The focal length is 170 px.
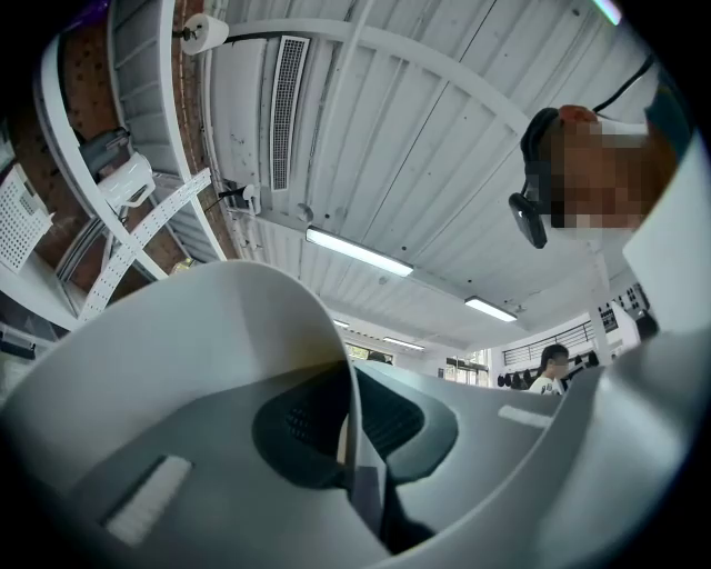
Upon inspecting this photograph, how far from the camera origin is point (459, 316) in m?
3.125

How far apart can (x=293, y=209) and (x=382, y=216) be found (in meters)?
1.095

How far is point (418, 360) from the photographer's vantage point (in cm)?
564.3

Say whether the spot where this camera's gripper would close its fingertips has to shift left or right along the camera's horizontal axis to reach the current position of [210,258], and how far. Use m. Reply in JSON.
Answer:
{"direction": "left", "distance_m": 1.307}

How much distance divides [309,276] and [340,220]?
1.541m

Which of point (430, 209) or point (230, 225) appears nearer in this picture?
point (430, 209)

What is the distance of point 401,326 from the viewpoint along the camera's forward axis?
4037 millimetres

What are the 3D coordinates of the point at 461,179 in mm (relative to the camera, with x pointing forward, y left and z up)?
(1215, -990, 928)

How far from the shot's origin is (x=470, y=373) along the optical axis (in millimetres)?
5751

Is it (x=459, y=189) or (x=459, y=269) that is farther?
(x=459, y=269)

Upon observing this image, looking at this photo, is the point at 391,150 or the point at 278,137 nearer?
the point at 278,137

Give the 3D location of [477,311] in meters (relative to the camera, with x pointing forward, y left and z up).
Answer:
(2.833, -2.466, -0.573)

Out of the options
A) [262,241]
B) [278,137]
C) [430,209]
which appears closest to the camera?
[278,137]

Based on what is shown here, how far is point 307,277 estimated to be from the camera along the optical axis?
3.238 metres

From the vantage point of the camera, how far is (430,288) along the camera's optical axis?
221.9 centimetres

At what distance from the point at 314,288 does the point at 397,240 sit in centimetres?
215.8

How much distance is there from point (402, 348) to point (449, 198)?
531.9 cm

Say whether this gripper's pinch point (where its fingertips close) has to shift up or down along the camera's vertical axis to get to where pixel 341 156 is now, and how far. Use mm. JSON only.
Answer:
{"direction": "up", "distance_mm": 1202}

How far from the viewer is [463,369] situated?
579.4 cm

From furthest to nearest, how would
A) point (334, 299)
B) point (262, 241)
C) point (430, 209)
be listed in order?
point (334, 299) > point (262, 241) > point (430, 209)

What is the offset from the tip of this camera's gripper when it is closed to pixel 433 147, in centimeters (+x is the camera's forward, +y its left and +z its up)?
(96.4, -66.4, 116.0)

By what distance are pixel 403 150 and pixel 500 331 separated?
4519mm

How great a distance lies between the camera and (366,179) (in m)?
1.462

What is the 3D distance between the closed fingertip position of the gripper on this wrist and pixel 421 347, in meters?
5.026

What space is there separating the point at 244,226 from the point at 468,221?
2.575 m

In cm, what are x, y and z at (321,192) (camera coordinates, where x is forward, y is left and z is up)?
(167.4, 32.0, 96.8)

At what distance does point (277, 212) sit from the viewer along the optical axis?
201.4 cm
